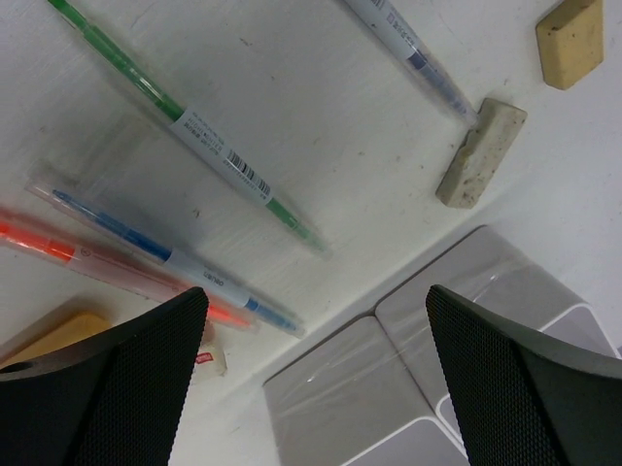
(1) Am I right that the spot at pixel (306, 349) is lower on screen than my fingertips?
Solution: yes
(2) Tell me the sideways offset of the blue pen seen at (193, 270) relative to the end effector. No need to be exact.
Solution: 2 inches to the left
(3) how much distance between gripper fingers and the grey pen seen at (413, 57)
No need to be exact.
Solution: 4 inches
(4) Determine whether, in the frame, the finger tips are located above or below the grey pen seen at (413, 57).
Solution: below
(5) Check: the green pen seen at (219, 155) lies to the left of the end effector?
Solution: yes
